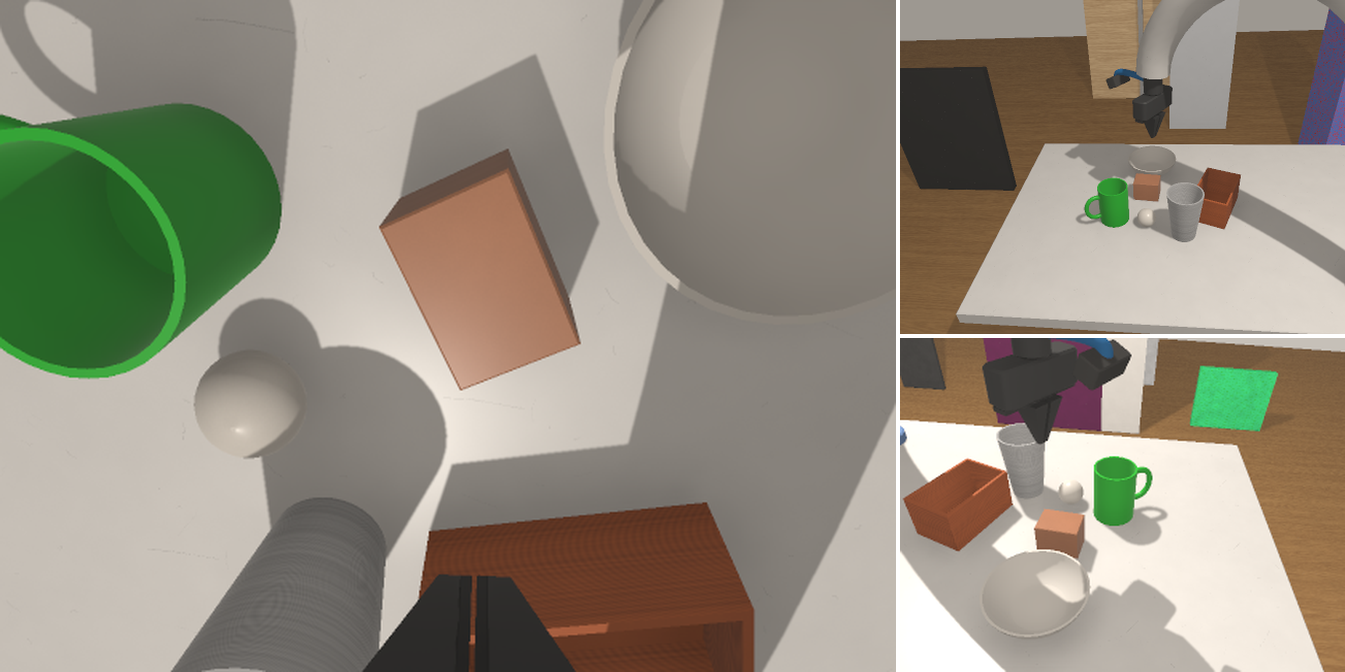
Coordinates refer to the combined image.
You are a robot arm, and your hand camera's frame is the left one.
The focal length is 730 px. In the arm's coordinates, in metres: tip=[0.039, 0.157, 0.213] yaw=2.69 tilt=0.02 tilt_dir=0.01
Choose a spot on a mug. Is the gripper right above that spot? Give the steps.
Mug: pixel (95, 240)
Spot straight below the gripper: (489, 340)
Gap right in the image ≈ -0.144 m
Gap up in the image ≈ 0.021 m
Image right, in the arm's axes = (cos(yaw), sin(yaw)) = (cos(2.69), sin(2.69)) = (-0.900, 0.436)
Image up, in the arm's axes = (-sin(yaw), cos(yaw)) = (-0.436, -0.900)
Move = gap right · image right + gap up · image up = -0.144 · (-0.900, 0.436) + 0.021 · (-0.436, -0.900) = (0.120, -0.082) m
Target = tip + move = (0.039, 0.157) + (0.120, -0.082) = (0.159, 0.075) m
Length of the move = √(0.120² + (-0.082)²) = 0.145 m
Lined up (within 0.02 m)? 0.145 ≥ 0.02, so no
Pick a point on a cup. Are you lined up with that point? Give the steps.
Cup: pixel (277, 634)
Spot straight below the gripper: (489, 340)
Gap right in the image ≈ -0.065 m
Gap up in the image ≈ -0.090 m
Image right, in the arm's axes = (cos(yaw), sin(yaw)) = (cos(2.69), sin(2.69)) = (-0.900, 0.436)
Image up, in the arm's axes = (-sin(yaw), cos(yaw)) = (-0.436, -0.900)
Move = gap right · image right + gap up · image up = -0.065 · (-0.900, 0.436) + (-0.090) · (-0.436, -0.900) = (0.098, 0.053) m
Target = tip + move = (0.039, 0.157) + (0.098, 0.053) = (0.137, 0.210) m
Length of the move = √(0.098² + 0.053²) = 0.111 m
Lined up (within 0.02 m)? 0.111 ≥ 0.02, so no
